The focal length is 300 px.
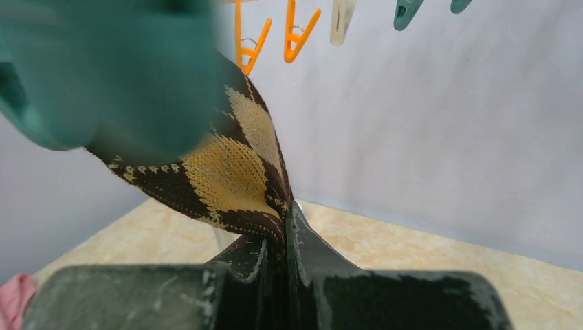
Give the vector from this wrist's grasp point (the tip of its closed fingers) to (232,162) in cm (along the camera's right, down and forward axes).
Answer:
(-1.6, -2.2, -4.9)

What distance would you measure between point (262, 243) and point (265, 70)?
0.504 meters

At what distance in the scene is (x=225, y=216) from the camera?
0.095m

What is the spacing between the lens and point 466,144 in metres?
0.428

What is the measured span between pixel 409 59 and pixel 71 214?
681mm

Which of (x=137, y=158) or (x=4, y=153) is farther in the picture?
(x=4, y=153)

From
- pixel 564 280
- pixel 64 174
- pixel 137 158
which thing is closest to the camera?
pixel 137 158

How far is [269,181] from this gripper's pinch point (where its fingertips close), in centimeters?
4.1

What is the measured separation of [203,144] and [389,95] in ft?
1.363

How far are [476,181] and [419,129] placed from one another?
0.373 ft

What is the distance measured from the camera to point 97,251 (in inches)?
21.36

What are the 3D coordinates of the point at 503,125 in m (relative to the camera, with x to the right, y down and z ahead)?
(0.284, -0.056, 0.394)

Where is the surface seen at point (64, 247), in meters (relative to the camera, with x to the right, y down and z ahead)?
(-0.455, 0.160, 0.587)

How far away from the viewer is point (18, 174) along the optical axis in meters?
0.509

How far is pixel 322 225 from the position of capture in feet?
1.782

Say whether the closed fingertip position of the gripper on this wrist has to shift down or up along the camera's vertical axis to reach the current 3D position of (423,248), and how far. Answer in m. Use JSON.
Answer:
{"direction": "down", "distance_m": 0.110}

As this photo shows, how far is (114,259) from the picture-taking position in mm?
521

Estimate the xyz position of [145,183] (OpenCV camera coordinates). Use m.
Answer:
(-0.043, 0.005, 0.087)

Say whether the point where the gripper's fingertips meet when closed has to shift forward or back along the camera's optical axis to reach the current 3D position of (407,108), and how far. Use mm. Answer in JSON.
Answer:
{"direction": "forward", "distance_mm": 301}

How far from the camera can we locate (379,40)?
42.5 centimetres

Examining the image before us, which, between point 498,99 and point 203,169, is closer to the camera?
point 203,169

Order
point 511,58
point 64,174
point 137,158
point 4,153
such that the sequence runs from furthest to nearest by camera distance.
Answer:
1. point 64,174
2. point 4,153
3. point 511,58
4. point 137,158

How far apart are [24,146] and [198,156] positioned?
0.602 meters

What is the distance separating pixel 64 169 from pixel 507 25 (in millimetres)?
748

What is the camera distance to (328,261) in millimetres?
77

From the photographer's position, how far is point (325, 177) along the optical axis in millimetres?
588

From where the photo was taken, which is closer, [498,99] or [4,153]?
[498,99]
